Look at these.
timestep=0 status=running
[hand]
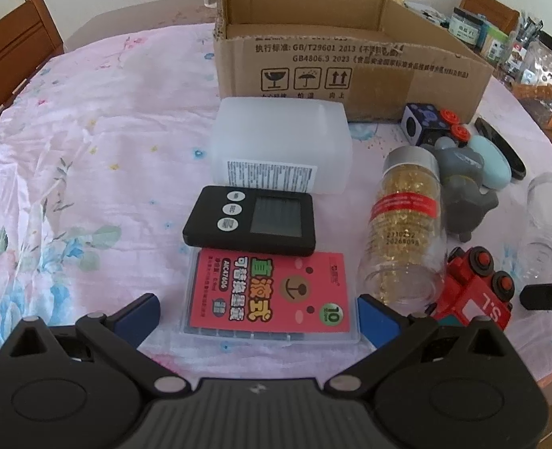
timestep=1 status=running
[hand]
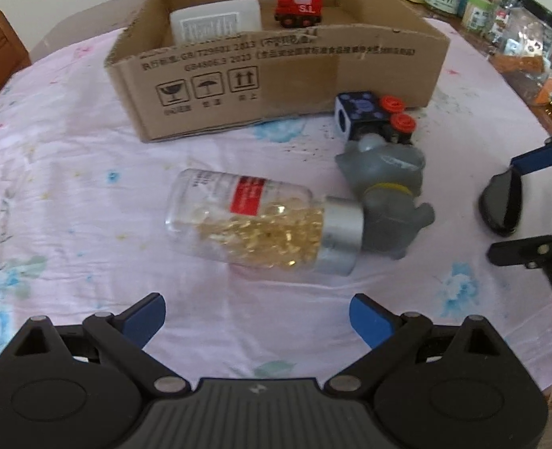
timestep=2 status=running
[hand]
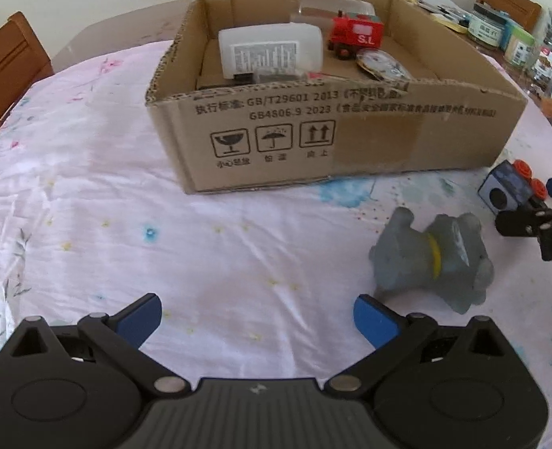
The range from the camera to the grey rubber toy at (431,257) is 12.8 centimeters.
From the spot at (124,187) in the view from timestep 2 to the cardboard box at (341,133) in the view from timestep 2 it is 15.4 centimeters.
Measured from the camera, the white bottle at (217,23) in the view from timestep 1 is 22.2 centimeters away.
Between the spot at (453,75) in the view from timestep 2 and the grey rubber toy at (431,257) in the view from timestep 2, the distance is 21.0 centimeters.
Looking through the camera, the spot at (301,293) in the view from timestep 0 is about 14.4 centimeters away.
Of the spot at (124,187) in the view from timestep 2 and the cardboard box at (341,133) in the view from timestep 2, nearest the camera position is the cardboard box at (341,133) in the view from timestep 2.
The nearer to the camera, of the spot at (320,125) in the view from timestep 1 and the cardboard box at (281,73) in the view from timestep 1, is the cardboard box at (281,73) in the view from timestep 1.
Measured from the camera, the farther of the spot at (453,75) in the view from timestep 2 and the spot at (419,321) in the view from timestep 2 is the spot at (453,75) in the view from timestep 2.
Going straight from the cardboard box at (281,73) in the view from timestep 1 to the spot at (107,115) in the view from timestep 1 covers 16.7 centimeters.
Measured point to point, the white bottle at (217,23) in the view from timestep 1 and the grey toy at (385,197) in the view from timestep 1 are 21.4 centimeters apart.
